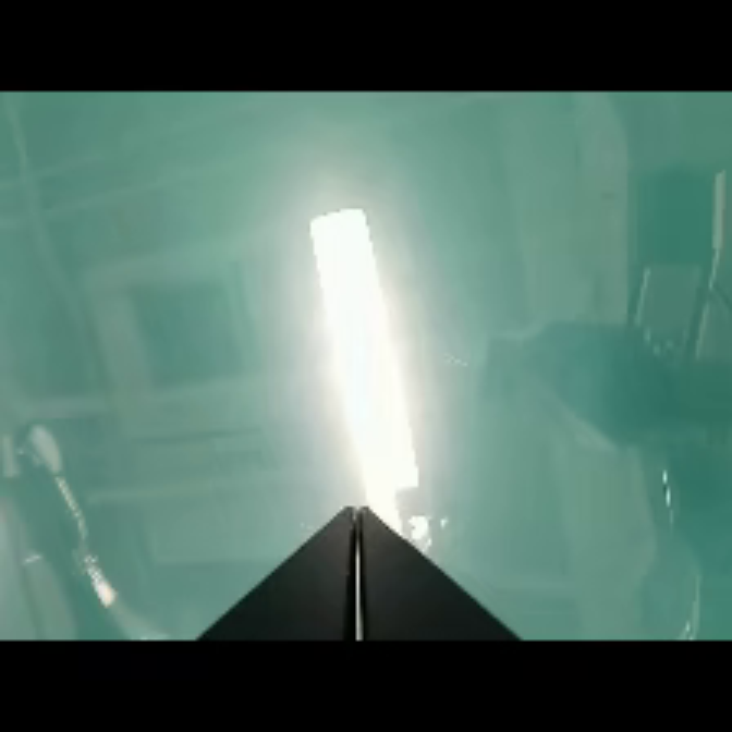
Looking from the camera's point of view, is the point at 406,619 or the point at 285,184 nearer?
the point at 406,619

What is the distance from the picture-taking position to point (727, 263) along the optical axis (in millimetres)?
225

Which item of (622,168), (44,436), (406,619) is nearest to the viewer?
(406,619)

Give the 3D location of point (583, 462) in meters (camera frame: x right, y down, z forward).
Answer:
(0.090, 0.019, 0.253)

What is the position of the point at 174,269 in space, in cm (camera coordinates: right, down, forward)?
(-5.6, -5.3, 29.1)

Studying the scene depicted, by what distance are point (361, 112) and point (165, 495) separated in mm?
172

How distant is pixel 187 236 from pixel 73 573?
0.168 meters

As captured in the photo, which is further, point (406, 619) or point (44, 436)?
point (44, 436)

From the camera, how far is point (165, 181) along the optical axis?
0.284 meters

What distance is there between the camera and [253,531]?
30.8 centimetres

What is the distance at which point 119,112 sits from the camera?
0.931ft

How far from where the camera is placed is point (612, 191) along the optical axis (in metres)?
0.230

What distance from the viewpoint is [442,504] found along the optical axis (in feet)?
0.902

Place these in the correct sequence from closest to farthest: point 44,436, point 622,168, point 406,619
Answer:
point 406,619 < point 622,168 < point 44,436

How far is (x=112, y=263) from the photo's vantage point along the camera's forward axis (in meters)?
0.301

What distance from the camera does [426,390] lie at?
0.875 ft

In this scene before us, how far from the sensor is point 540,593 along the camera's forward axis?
0.270 m

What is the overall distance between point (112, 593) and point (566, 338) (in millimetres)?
227

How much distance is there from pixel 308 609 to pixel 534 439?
0.161m

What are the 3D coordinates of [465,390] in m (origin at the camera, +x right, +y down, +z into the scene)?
(0.052, -0.006, 0.262)

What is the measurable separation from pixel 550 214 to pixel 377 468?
10.8 centimetres

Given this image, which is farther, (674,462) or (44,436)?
(44,436)

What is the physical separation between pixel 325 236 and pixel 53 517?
184mm
